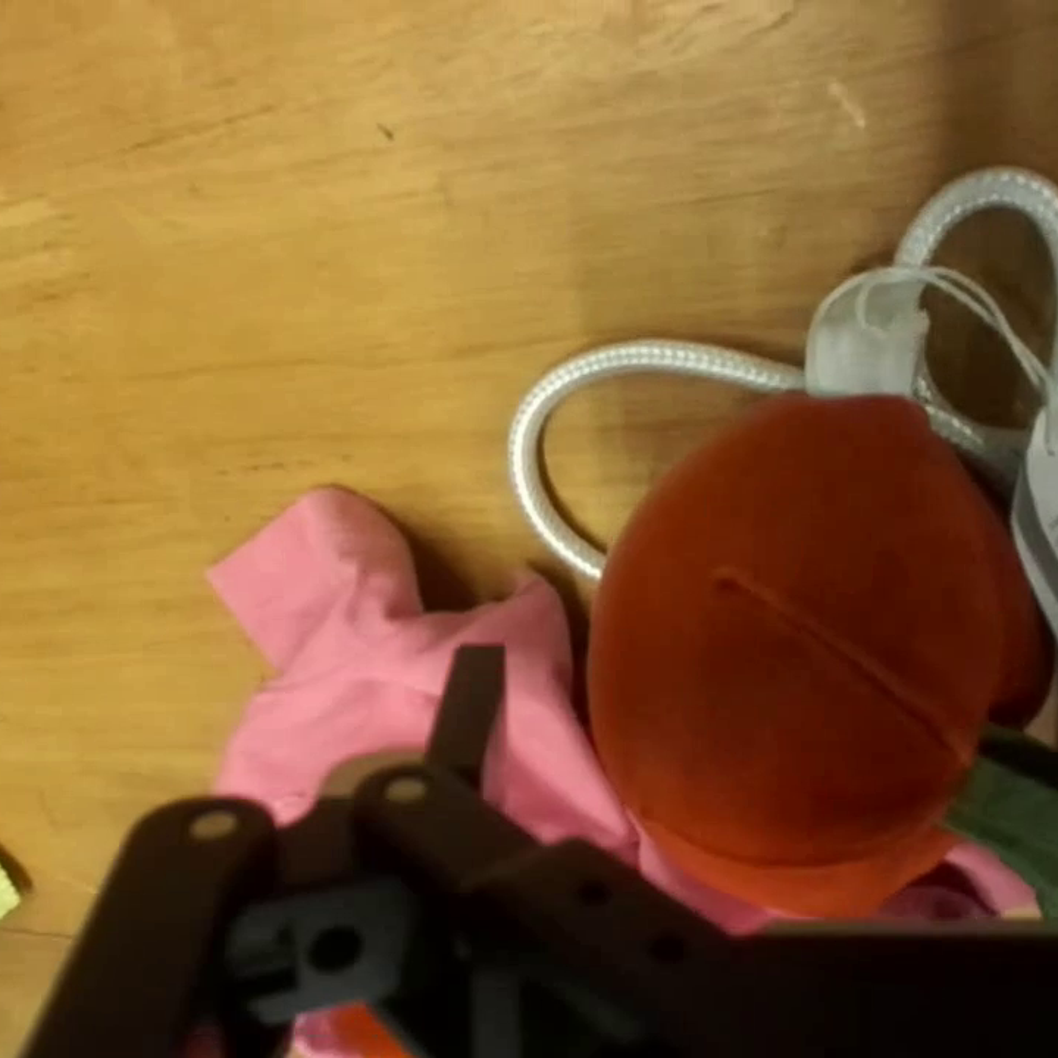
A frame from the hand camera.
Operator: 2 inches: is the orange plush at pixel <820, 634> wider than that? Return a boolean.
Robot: true
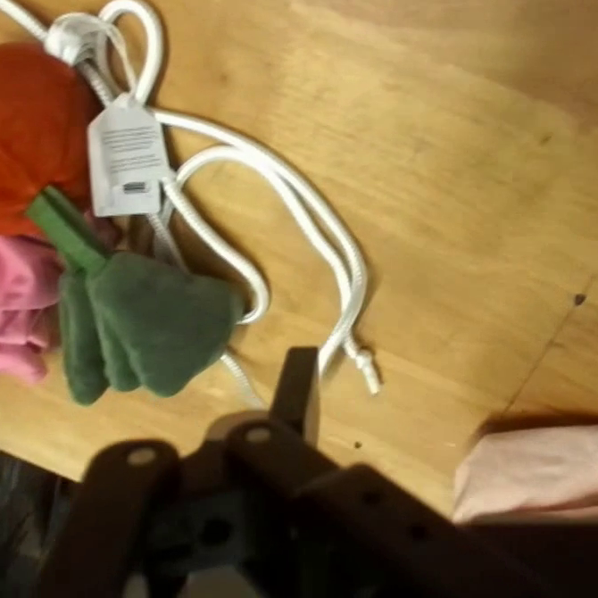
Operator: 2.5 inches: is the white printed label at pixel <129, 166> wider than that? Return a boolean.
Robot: false
